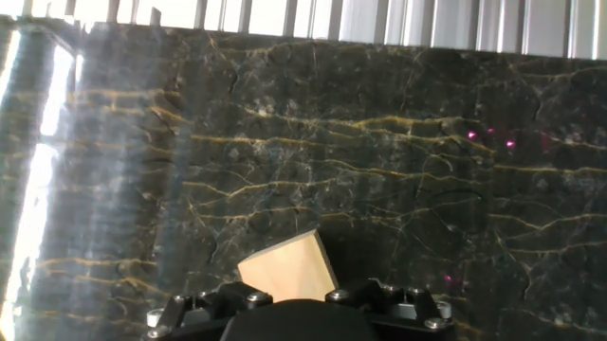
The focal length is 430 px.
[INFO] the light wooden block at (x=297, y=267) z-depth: 29.7 cm
